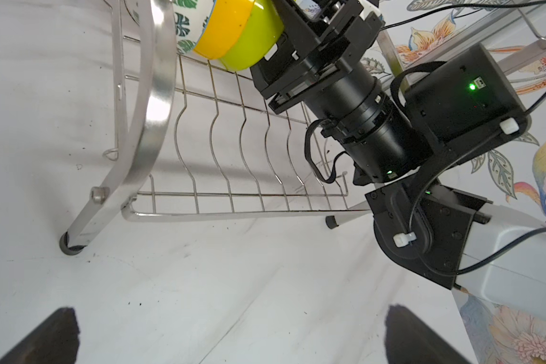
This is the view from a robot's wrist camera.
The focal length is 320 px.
Ignoring sideways offset, the lime green bowl seen at (255, 30) is ahead of the fingertips along the approach axis by twenty-one centimetres.
Aiming the tool tip at the lime green bowl seen at (255, 30) without moving forward requires two centimetres right and five centimetres up.
